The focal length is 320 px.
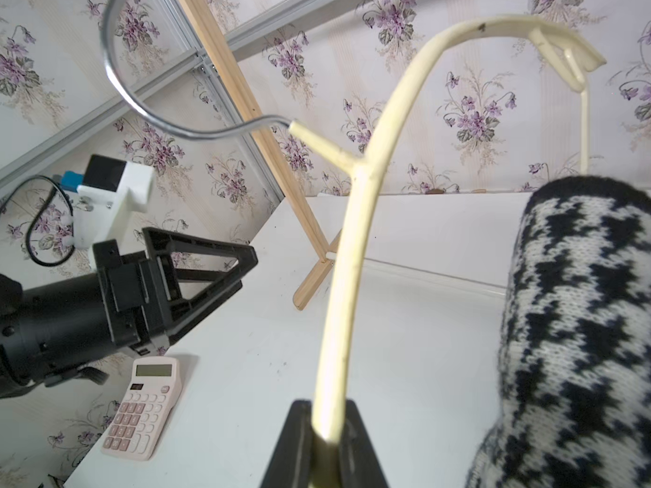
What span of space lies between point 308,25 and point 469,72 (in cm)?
30.0

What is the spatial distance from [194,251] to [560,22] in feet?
1.739

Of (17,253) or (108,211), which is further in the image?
(17,253)

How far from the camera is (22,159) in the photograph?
47.5 centimetres

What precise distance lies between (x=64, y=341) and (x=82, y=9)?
24.78 inches

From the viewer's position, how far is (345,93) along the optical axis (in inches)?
25.28

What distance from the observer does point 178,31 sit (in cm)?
67.2

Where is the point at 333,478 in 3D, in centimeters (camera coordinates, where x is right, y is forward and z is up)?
(0.2, 7.5, -5.1)

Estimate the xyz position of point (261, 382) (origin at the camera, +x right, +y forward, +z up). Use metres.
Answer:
(-0.103, 0.509, -0.205)

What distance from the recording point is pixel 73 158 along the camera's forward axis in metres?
0.551

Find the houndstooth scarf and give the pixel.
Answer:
(587, 321)

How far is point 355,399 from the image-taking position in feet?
1.401

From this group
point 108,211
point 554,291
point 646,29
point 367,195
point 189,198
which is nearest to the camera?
point 367,195

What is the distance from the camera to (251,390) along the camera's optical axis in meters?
0.506

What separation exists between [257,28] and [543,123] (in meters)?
0.525

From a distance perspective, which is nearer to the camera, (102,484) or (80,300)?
(80,300)

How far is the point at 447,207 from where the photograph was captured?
0.608m

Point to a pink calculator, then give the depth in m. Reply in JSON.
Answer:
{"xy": [146, 410], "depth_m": 0.535}

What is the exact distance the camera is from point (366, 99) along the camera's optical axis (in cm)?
62.8
